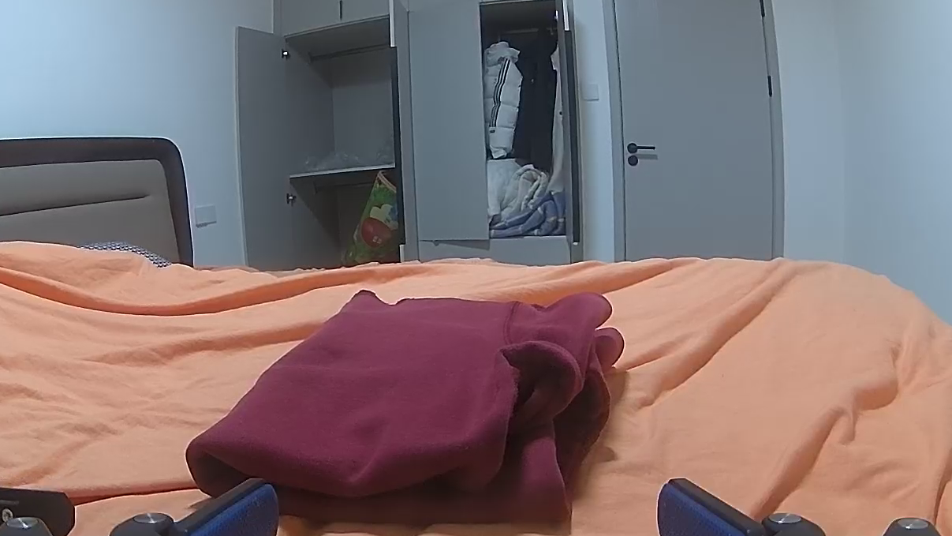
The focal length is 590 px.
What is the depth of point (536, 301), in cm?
72.8
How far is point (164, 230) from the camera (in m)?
1.997
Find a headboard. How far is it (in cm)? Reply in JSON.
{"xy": [46, 188], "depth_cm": 148.3}
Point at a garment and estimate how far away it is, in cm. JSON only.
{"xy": [414, 412], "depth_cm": 31.1}
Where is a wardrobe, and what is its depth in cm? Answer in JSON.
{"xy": [366, 77], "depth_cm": 338.6}
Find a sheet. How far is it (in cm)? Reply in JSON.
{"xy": [813, 391], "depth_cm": 38.4}
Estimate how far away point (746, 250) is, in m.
2.712
